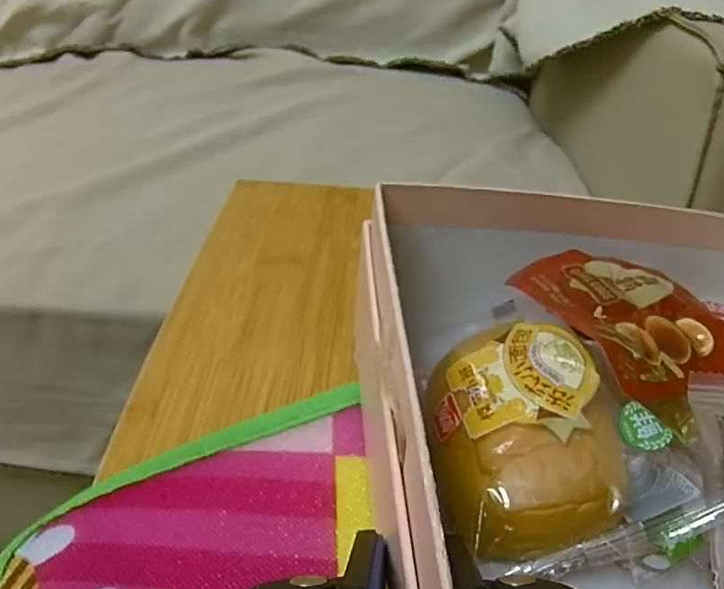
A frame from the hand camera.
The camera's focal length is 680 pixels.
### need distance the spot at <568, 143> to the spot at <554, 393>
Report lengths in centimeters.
55.1 centimetres.

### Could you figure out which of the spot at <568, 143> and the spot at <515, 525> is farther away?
The spot at <568, 143>.

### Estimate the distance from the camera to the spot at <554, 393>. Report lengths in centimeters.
19.9 centimetres.

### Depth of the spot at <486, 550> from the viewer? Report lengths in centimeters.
18.2 centimetres.

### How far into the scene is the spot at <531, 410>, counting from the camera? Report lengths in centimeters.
19.6 centimetres.

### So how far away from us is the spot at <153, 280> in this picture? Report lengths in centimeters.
47.5 centimetres.

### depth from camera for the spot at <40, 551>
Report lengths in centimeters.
17.1 centimetres.

